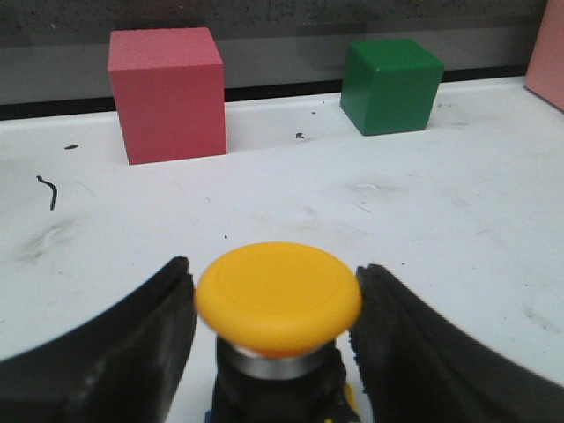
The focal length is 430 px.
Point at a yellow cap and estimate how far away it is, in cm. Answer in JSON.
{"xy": [277, 299], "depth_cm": 9.5}
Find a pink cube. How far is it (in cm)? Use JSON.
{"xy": [165, 70], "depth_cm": 22.8}
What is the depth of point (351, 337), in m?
0.114
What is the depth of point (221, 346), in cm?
10.4
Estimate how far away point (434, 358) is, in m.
0.075
